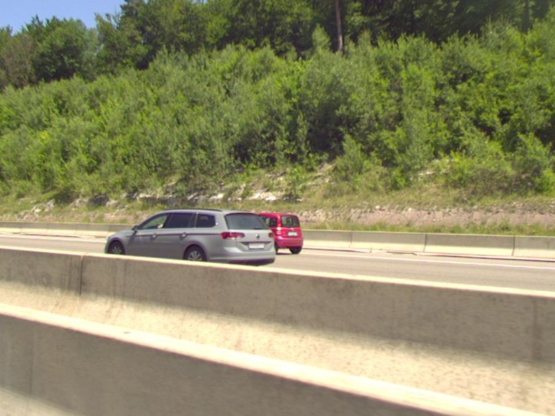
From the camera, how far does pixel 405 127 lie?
1447 inches

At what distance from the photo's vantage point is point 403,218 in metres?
32.8

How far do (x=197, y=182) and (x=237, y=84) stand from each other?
27.0ft

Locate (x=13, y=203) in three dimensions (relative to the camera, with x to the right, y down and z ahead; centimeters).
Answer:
(-2440, -48, 6087)

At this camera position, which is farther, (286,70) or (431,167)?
(286,70)

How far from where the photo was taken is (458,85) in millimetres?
40833

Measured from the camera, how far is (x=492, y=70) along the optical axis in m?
40.0

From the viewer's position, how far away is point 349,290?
41.2 ft

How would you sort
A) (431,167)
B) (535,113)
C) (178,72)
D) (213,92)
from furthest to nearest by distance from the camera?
(178,72) > (213,92) > (431,167) > (535,113)

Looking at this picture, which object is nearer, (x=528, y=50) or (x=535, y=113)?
(x=535, y=113)

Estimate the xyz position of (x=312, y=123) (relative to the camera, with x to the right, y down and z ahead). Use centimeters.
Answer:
(231, -550, 4431)

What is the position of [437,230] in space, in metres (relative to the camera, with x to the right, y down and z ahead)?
(7.30, 1.02, 30.51)

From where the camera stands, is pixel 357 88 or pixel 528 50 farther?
pixel 357 88

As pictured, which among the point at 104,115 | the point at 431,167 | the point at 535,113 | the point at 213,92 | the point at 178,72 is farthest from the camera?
the point at 178,72

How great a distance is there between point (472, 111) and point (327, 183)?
30.1 ft

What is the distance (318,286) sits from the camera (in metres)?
13.0

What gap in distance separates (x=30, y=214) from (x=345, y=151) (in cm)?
3126

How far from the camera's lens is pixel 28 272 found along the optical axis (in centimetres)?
839

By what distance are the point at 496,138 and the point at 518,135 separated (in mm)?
1237

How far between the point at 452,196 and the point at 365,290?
21.8 metres

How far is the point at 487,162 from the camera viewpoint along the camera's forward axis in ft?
108

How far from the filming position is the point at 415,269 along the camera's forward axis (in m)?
19.2

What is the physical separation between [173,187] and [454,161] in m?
22.0
